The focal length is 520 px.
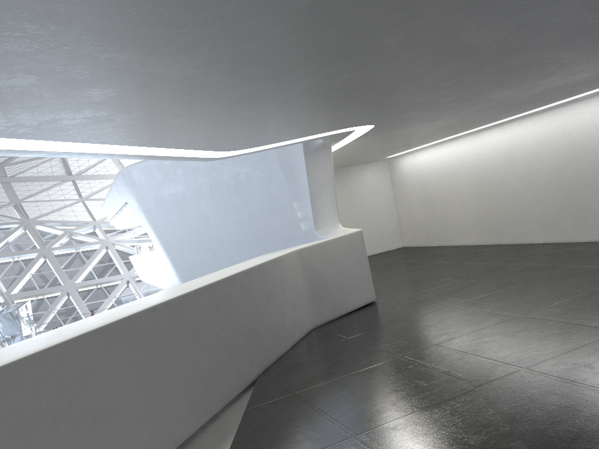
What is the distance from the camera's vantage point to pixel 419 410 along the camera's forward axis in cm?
572

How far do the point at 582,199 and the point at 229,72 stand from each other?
12.6 meters

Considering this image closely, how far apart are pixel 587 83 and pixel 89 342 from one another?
10.9 metres

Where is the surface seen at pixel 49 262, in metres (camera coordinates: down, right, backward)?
(3.37, -21.98, -45.59)

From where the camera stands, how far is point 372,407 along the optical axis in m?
6.08

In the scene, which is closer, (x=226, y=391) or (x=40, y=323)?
(x=226, y=391)

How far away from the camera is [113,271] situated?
47.3 metres

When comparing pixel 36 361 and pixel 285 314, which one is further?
pixel 285 314

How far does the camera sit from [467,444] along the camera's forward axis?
15.7ft

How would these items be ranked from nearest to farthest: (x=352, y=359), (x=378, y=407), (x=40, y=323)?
(x=378, y=407) → (x=352, y=359) → (x=40, y=323)

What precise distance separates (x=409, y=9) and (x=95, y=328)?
13.9 ft

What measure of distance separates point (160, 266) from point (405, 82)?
63.6ft

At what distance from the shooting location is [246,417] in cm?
654

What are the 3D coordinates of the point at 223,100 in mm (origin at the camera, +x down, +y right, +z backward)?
(-1398, -862, -5860)

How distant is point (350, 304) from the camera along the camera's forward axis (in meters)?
11.4

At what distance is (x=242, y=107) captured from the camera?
21.1ft

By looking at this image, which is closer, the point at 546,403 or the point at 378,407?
the point at 546,403

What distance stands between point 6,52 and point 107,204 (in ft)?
106

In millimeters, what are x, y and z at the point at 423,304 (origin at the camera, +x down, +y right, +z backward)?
(1665, 2593, -10820)

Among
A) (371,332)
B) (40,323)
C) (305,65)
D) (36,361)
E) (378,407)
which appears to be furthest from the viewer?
(40,323)

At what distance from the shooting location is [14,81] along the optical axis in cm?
391

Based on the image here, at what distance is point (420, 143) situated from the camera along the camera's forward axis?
17718mm

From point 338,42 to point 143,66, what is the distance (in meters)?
1.79
